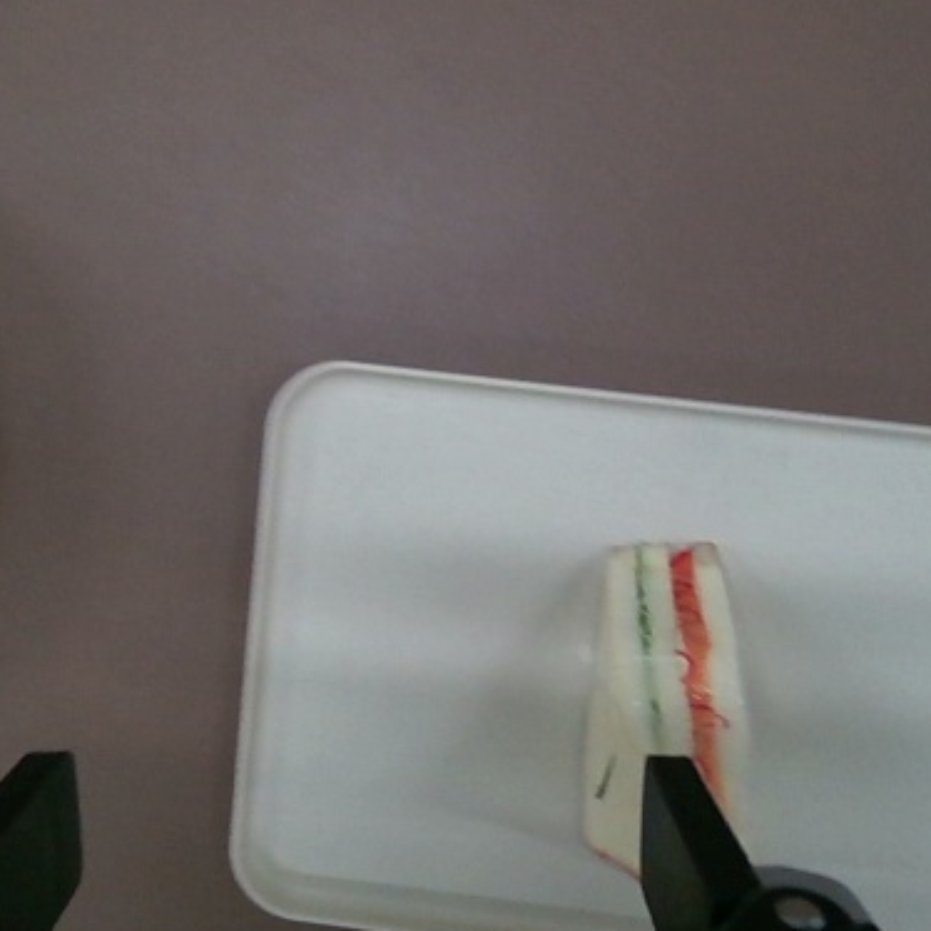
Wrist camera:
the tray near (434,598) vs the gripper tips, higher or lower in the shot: higher
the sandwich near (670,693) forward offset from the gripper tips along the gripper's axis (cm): 21.0
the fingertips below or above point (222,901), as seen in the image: above
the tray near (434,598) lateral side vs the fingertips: right
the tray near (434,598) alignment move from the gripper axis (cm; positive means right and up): (1.1, -5.9)
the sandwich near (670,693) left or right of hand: right
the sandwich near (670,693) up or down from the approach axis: down
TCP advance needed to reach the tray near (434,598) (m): 0.276
